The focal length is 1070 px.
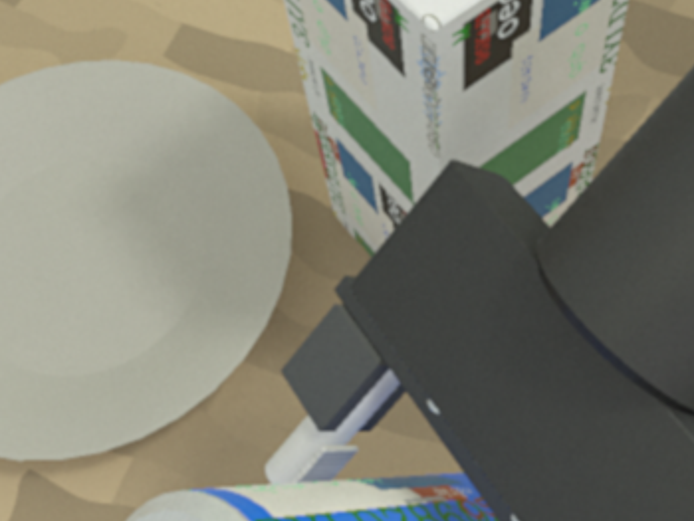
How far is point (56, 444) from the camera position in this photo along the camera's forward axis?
41.8 cm

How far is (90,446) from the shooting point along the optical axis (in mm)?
415

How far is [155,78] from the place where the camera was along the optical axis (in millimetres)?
492

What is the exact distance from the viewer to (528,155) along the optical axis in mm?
348

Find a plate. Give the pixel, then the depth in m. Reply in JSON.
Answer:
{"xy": [72, 260], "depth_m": 0.472}

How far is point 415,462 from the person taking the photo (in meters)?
0.420

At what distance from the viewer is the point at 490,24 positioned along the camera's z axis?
27.2cm

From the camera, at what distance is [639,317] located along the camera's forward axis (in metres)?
0.204

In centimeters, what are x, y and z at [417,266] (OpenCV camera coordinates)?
(1.7, 0.1, 25.5)

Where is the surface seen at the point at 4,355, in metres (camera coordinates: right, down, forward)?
(-0.146, 0.041, 0.455)

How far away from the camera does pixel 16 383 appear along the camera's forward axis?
445 millimetres
